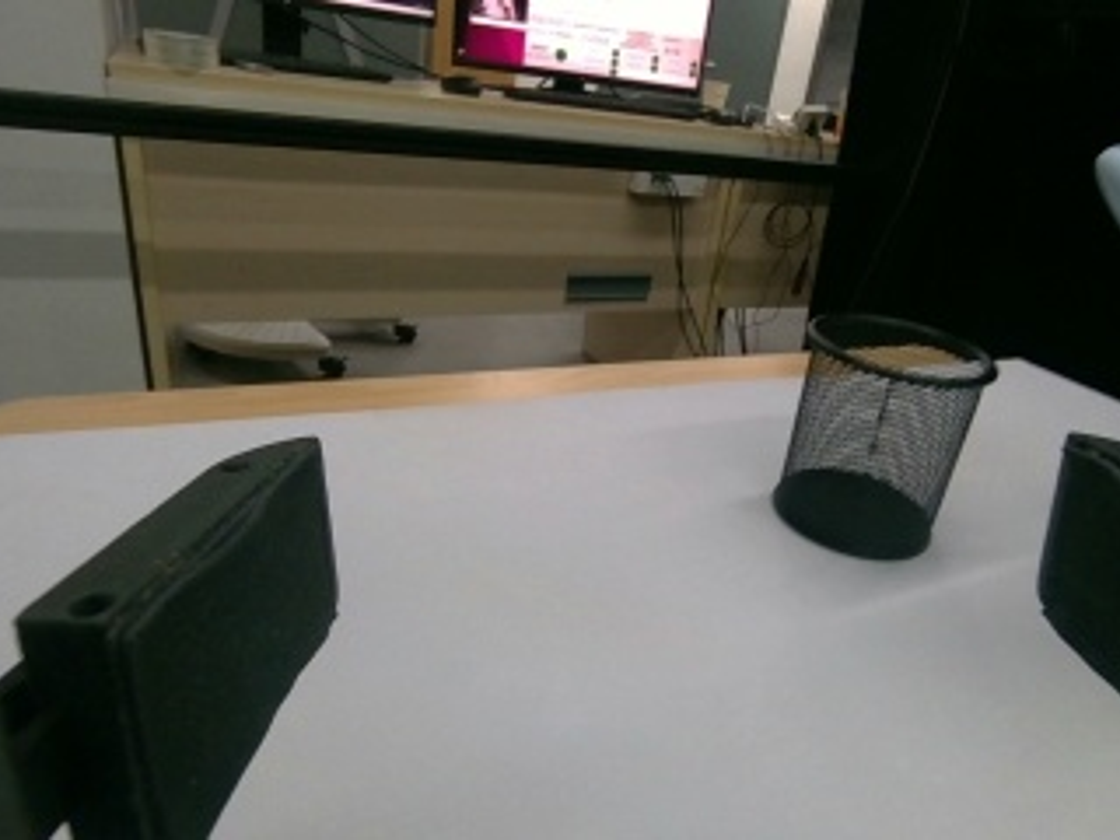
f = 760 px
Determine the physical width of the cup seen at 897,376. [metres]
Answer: 0.073 metres, roughly.
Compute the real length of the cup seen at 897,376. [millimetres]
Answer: I make the cup seen at 897,376 about 125 millimetres.
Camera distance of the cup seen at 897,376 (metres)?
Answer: The cup seen at 897,376 sits about 0.331 metres away.
